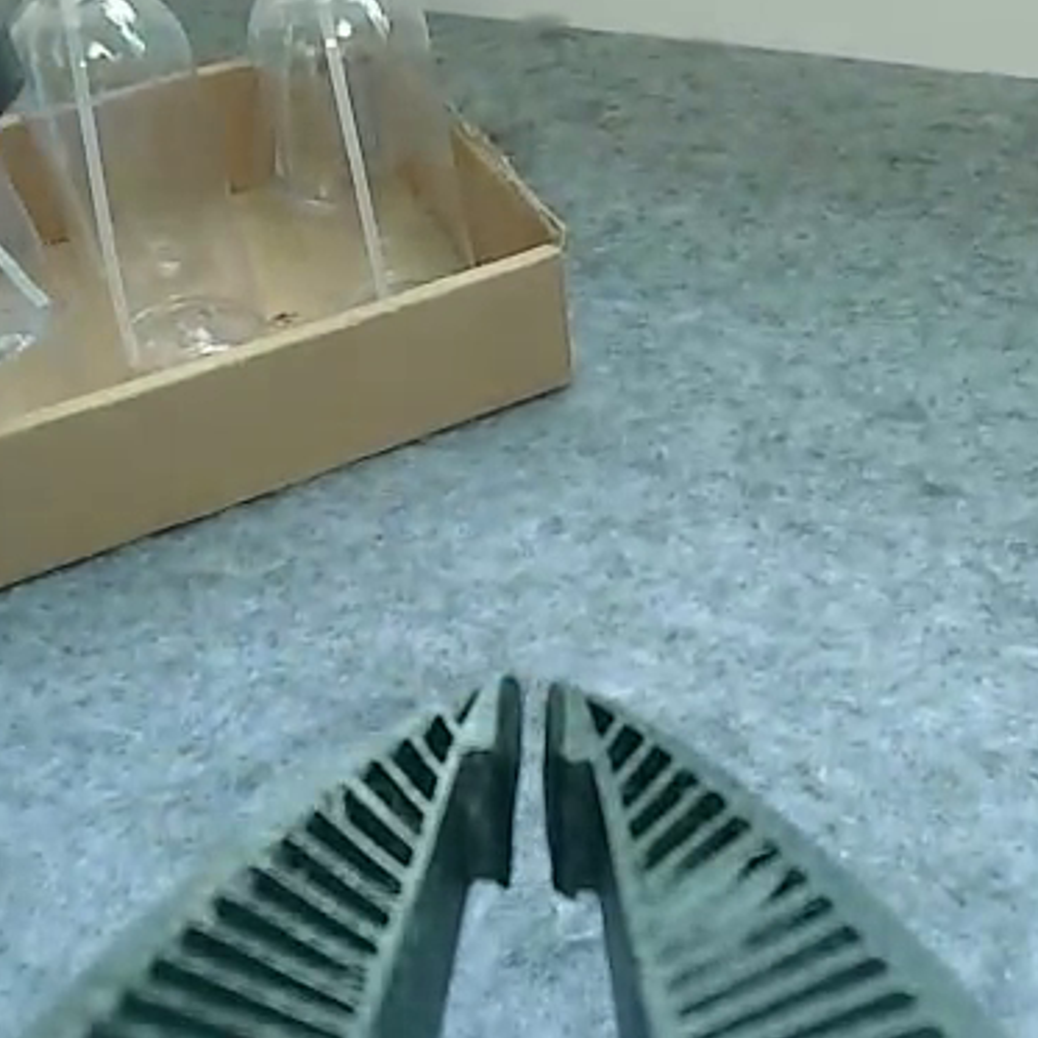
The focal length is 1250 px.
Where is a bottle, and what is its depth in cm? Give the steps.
Pixel: (126, 132)
Endpoints: (35, 104), (189, 48)
Apparent span = √((189 - 35)² + (104 - 48)²) = 164 px
Real span ≈ 3.7 cm
Distance from the camera = focal length × real span / apparent span = 1250 × 3.7 / 164 = 28.2 cm
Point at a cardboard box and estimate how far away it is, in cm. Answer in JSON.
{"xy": [29, 468], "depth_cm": 26.0}
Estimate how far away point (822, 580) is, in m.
0.26
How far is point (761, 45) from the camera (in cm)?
45.3
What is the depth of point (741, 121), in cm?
41.5
